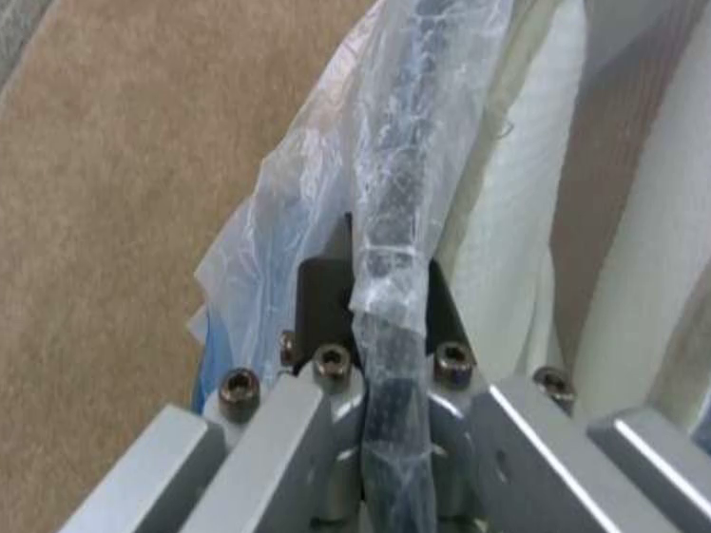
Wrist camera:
**For this image, determine the depth of the spot at pixel (18,11). Tell me briefly.**
The distance from the camera to the spot at pixel (18,11) is 50.8 cm.

**Is the spot at pixel (63,447) further away from the camera than the spot at pixel (96,268)? (yes/no)**
No

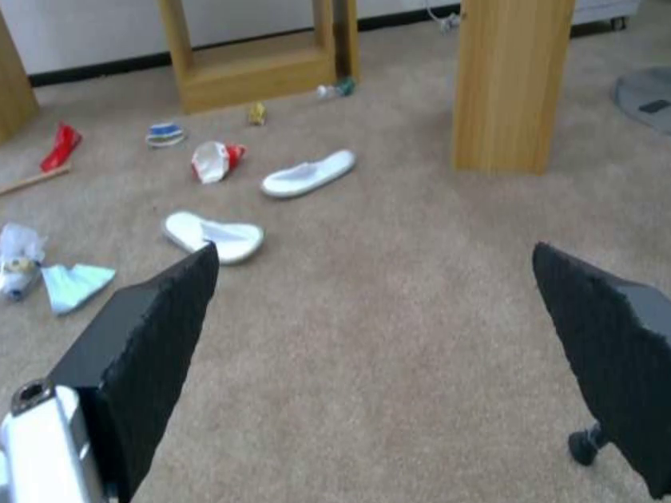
**For this image, determine the depth of the spot at pixel (404,91). Tell me briefly.**
The distance from the camera to the spot at pixel (404,91) is 141.6 cm.

**Is the spot at pixel (648,152) further away from the camera than the spot at pixel (197,438)? (yes/no)**
Yes

